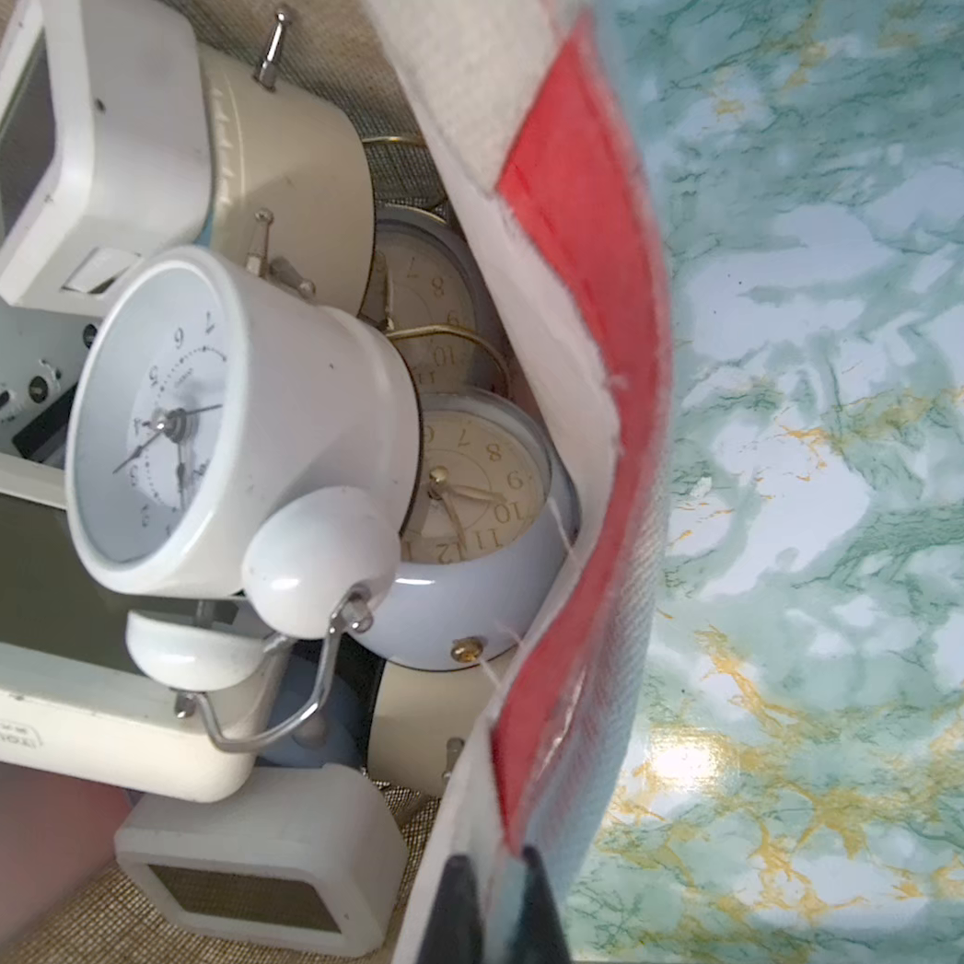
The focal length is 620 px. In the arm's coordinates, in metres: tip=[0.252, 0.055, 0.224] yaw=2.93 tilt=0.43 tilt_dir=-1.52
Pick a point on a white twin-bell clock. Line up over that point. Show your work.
White twin-bell clock: pixel (214, 418)
Where the gripper would land: (505, 626)
Gap right in the image ~ -0.054 m
Gap up in the image ~ 0.072 m
Image right, in the arm's axes = (cos(yaw), sin(yaw)) = (cos(2.93), sin(2.93)) = (-0.978, 0.210)
Image up, in the arm's axes = (-sin(yaw), cos(yaw)) = (-0.210, -0.978)
Move = gap right * image right + gap up * image up = -0.054 * (-0.978, 0.210) + 0.072 * (-0.210, -0.978) = (0.038, -0.082) m
New position = tip + move = (0.252, 0.055) + (0.038, -0.082) = (0.290, -0.027) m
Distance to move = sqrt(0.038**2 + (-0.082)**2) = 0.090 m
Lined up already (within 0.02 m)? 0.090 >= 0.02, so no
